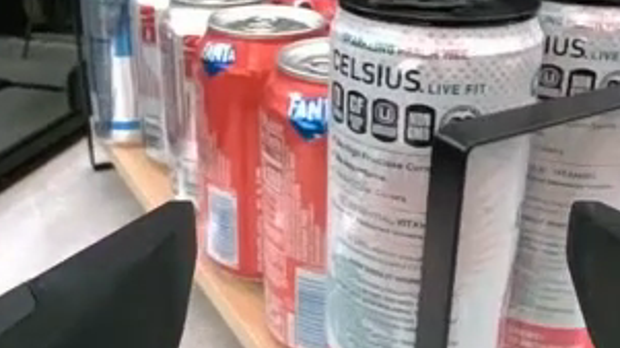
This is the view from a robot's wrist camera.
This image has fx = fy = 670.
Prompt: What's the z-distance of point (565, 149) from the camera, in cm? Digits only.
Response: 19.6

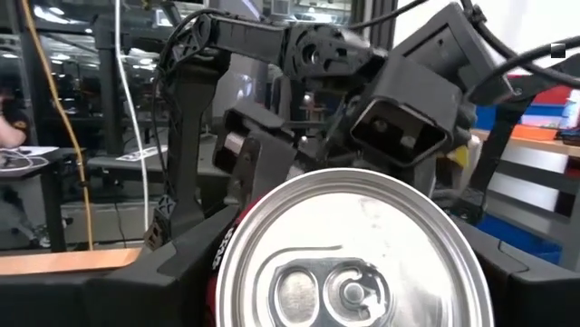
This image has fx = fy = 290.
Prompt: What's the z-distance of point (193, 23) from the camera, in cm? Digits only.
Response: 37.5

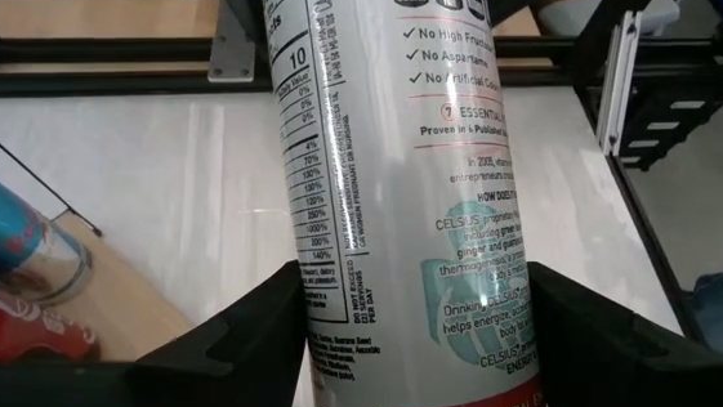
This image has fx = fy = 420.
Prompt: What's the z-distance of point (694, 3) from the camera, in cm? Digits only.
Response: 207.6

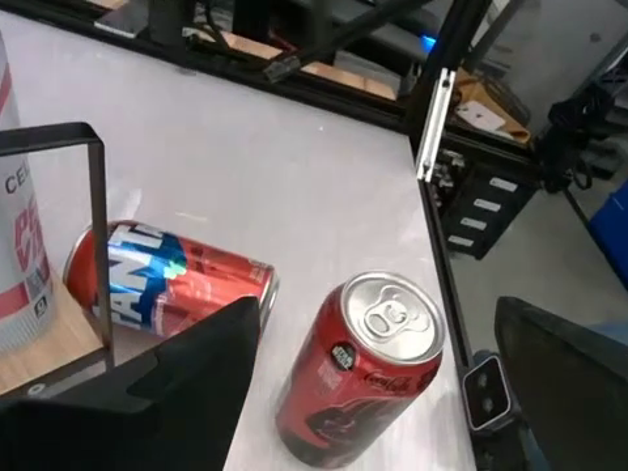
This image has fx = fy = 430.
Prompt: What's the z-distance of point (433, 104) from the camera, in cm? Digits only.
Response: 56.0

